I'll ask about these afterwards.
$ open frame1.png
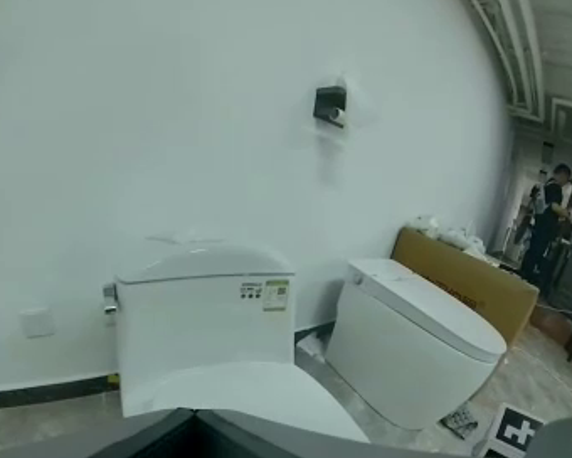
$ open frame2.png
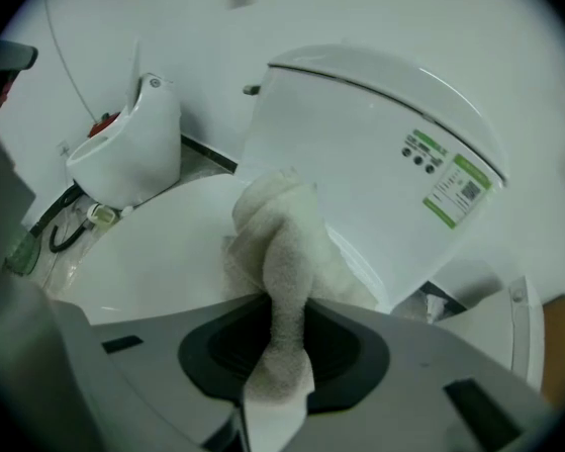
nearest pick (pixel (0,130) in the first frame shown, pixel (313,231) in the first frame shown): Pixel (0,130) in the first frame shown.
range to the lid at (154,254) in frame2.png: 14.9 centimeters.
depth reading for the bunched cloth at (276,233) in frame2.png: 10.4 centimeters.
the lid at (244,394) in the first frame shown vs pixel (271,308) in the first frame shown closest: The lid at (244,394) in the first frame shown.
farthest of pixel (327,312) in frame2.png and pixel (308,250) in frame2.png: Pixel (308,250) in frame2.png.
